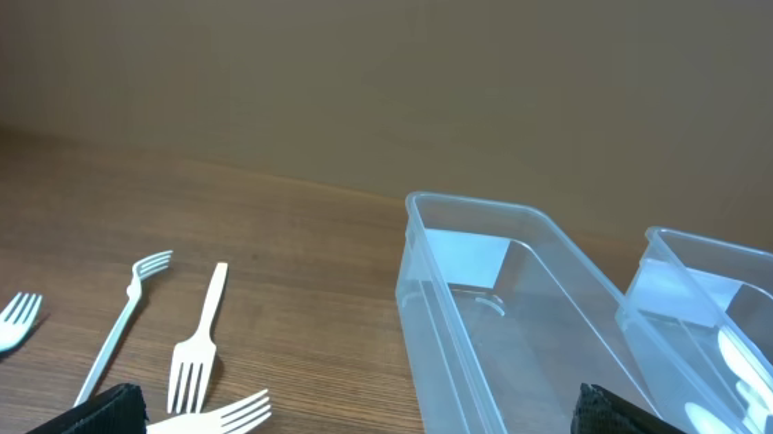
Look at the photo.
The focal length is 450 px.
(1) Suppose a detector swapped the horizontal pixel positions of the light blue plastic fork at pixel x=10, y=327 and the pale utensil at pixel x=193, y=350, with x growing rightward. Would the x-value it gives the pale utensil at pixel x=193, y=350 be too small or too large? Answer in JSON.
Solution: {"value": "too small"}
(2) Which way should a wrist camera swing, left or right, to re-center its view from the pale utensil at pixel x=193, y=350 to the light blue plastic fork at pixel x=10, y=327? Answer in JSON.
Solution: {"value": "left"}
